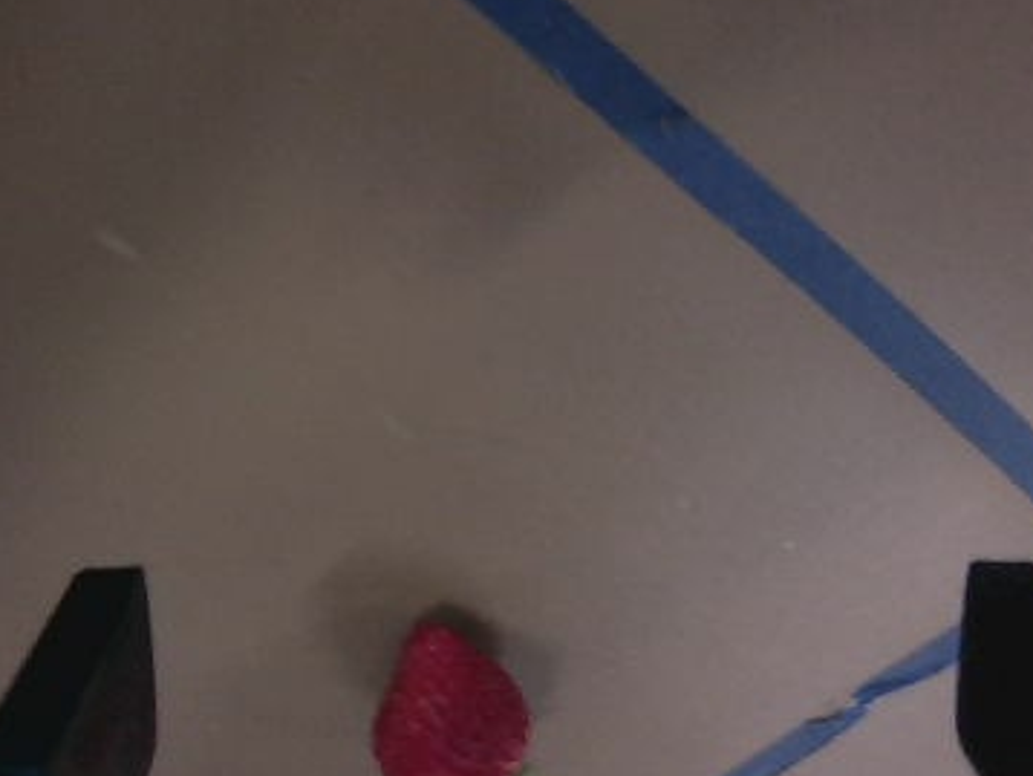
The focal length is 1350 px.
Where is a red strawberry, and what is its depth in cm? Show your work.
Position in the image: (451, 731)
Endpoints: (385, 701), (525, 754)
Apparent size = √((525 - 385)² + (754 - 701)²) = 150 px
Real size ≈ 2.9 cm
Distance from the camera = focal length · real size / apparent size = 1350 · 2.9 / 150 = 26.1 cm
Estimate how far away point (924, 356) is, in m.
0.24
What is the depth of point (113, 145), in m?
0.21
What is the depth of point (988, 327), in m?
0.24
